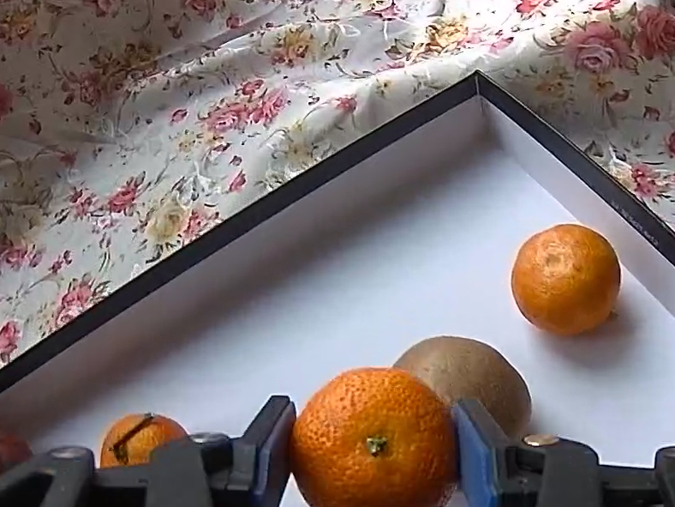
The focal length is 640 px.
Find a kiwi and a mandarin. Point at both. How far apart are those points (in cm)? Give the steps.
Kiwi: at (453, 365), depth ≈ 20.6 cm
Mandarin: at (372, 445), depth ≈ 11.4 cm
Difference in the image plane ≈ 2.6 cm
Depth difference = 20.6 - 11.4 = 9.2 cm
Distance = sqrt(difference in the image plane^2 + depth difference^2) = sqrt(2.6^2 + 9.2^2) = 9.6 cm
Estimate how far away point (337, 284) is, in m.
0.289
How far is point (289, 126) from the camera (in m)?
0.342
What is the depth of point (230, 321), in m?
0.291
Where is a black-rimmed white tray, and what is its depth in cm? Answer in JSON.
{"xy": [386, 248], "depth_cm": 29.4}
